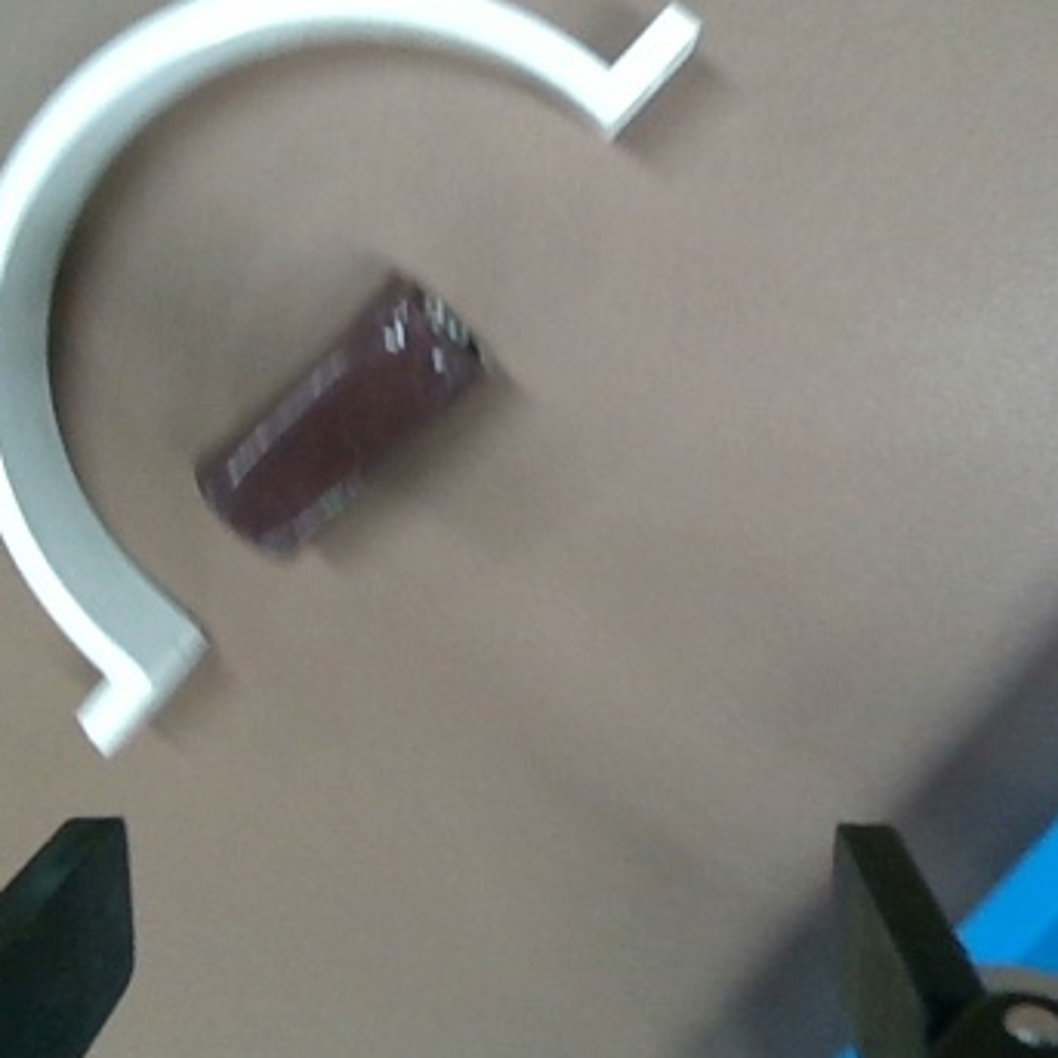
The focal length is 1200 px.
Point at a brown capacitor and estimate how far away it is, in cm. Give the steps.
Position in the image: (405, 359)
Opposite edges: (232, 525), (452, 313)
Apparent size = sqrt((452 - 232)^2 + (525 - 313)^2) = 306 px
True size: about 6.3 cm
Distance from the camera = focal length * true size / apparent size = 1200 * 6.3 / 306 = 24.7 cm
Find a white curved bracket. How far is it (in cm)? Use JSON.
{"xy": [97, 593], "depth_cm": 26.4}
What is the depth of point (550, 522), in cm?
27.3
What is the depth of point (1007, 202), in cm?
25.4
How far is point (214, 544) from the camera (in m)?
0.279
